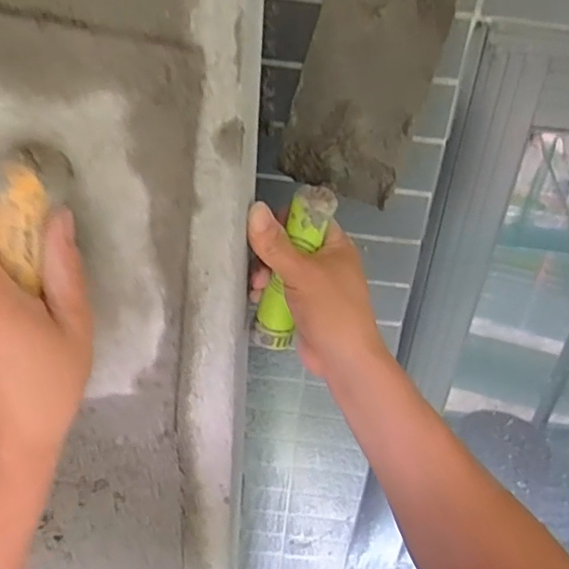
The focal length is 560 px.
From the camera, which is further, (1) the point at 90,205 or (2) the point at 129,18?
(1) the point at 90,205

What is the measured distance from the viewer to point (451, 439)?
1.243ft

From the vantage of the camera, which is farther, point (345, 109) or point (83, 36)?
point (345, 109)

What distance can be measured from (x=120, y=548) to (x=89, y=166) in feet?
1.23

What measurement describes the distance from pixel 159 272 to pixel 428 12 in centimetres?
25.1

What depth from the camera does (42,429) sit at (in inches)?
11.90

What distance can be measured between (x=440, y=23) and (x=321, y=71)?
0.09 metres

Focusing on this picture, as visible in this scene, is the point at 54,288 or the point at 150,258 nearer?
the point at 54,288

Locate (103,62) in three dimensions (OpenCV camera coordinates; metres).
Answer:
(-0.092, -0.114, 0.297)

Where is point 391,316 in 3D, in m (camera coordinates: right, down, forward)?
(0.115, 0.035, 0.598)

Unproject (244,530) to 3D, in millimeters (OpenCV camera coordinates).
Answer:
(-59, 364, 818)

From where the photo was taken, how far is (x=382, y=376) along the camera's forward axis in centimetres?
37.7

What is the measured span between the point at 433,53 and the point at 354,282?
0.17m

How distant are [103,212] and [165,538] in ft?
1.06

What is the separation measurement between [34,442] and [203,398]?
0.461 feet

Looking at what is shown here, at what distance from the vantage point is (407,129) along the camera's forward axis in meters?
0.42

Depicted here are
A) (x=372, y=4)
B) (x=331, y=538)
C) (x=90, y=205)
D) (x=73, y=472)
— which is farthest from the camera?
(x=331, y=538)

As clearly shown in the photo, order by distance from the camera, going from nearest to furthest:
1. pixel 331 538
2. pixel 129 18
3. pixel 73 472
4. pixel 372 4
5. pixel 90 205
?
pixel 129 18
pixel 90 205
pixel 372 4
pixel 73 472
pixel 331 538

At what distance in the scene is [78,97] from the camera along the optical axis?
0.31 meters

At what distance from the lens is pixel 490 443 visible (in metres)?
0.80

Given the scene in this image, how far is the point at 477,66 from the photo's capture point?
1.689ft

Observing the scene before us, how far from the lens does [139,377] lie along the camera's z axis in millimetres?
404

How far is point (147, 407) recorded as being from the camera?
419 millimetres
